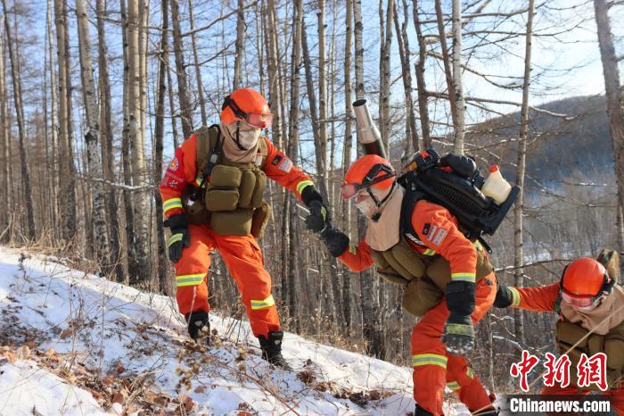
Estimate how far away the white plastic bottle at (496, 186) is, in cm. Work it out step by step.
Opposite edges: (498, 165), (481, 191)
Real size ≈ 22.7 cm
Apparent size = sqrt((498 - 481)^2 + (191 - 165)^2) = 31 px
Focal length ≈ 460 px
Distance from the camera = focal length * real size / apparent size = 460 * 22.7 / 31 = 336.8 cm
